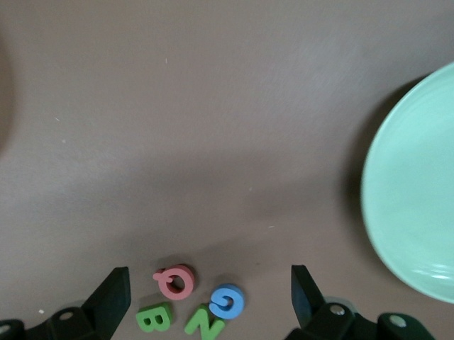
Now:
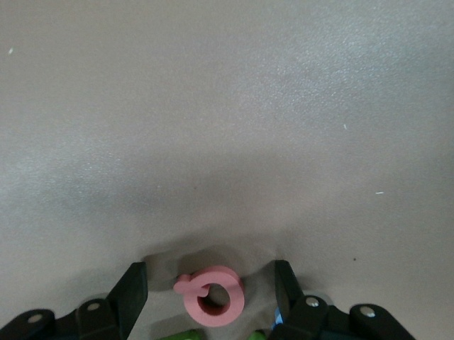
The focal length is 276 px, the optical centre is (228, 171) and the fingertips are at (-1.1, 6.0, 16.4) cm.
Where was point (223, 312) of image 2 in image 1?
[181, 292]
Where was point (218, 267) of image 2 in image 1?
[178, 266]
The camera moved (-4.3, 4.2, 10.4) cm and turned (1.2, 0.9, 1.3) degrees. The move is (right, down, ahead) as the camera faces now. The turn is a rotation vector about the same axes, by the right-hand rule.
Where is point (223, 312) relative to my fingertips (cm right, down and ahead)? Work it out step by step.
Match in image 1: (181, 292)
Lens distortion: small
With the camera's turn undone = (181, 292) rotated by (-1.2, -0.9, -1.3) degrees = (179, 300)
Parallax in x = 179 - 223 = -44 px
Pixels from centre = 179 - 228 = -49 px
Depth = (focal length * move right - pixels from centre * move ahead) / parallax = (276 * (-4.3) - (-49) * 10.4) / (-44) = (-1186.8 - (-509.6)) / (-44) = -677.2 / (-44) = 15.4 cm
Right of the camera ≈ -0.3 cm
Down from the camera ≈ 8.0 cm
Offset = (right, down, depth) - fingertips = (-0.3, 8.0, 15.4) - (-1.1, 6.0, 16.4) = (0.8, 2.0, -1.0) cm
If I closed now, would that point be between the fingertips? no
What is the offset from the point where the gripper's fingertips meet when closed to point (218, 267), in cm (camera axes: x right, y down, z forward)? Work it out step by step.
Match in image 1: (178, 266)
Lens distortion: small
With the camera's turn undone = (178, 266) rotated by (-1.2, -0.9, -1.3) degrees = (175, 274)
Parallax in x = 175 - 218 = -43 px
Pixels from centre = 175 - 228 = -53 px
Depth = (focal length * move right - pixels from centre * move ahead) / parallax = (276 * (-4.3) - (-53) * 10.4) / (-43) = (-1186.8 - (-551.2)) / (-43) = -635.6 / (-43) = 14.8 cm
Right of the camera = (x - centre x) * depth / focal length = (218 - 228) * 14.8 / 276 = -0.5 cm
Down from the camera = (y - centre y) * depth / focal length = (267 - 171) * 14.8 / 276 = 5.1 cm
Offset = (right, down, depth) - fingertips = (-0.5, 5.1, 14.8) - (-1.1, 6.0, 16.4) = (0.6, -0.9, -1.6) cm
If I closed now, would that point be between the fingertips? yes
